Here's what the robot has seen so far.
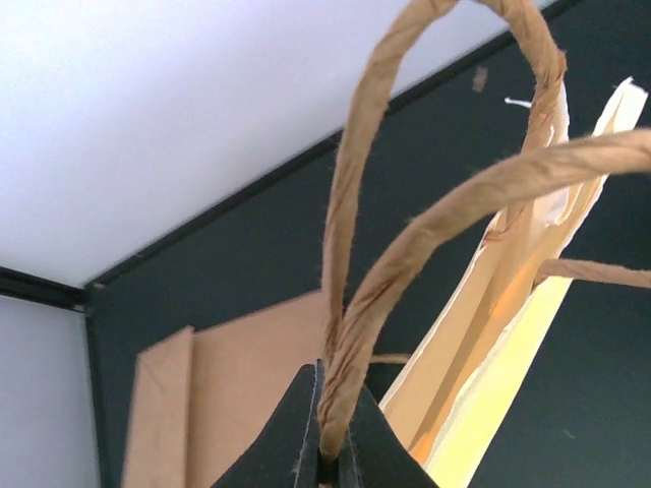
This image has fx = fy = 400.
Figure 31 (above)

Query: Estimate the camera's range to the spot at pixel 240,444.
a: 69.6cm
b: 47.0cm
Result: b
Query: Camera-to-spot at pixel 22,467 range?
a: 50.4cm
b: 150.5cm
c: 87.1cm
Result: a
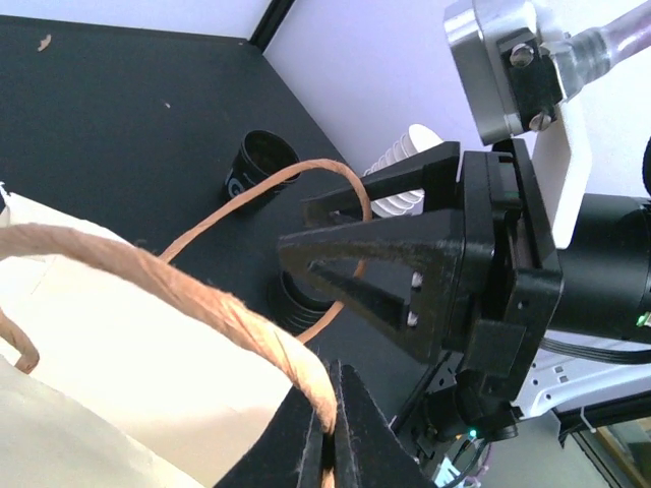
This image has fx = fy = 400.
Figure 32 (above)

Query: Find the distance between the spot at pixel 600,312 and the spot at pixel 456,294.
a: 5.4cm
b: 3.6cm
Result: a
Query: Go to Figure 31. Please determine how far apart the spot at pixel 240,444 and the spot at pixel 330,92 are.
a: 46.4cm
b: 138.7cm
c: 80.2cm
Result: a
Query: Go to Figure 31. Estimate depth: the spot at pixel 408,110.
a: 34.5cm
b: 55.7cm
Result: b
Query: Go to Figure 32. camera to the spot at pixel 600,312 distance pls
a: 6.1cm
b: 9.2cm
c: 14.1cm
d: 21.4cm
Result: c
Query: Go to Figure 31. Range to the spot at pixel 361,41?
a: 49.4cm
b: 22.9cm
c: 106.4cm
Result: a
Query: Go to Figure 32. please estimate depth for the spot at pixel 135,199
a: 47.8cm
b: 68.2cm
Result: a
